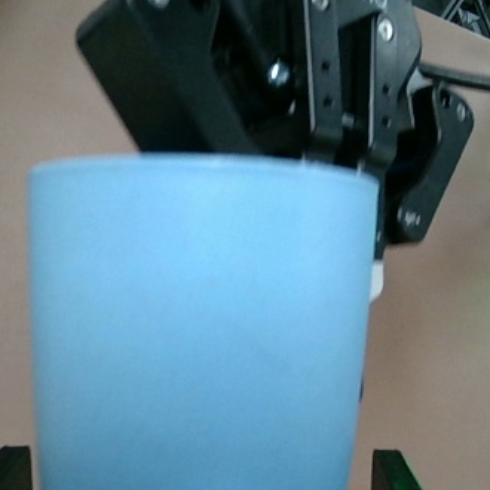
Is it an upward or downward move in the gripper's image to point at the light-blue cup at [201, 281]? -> Up.
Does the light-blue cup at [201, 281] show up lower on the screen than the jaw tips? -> No.
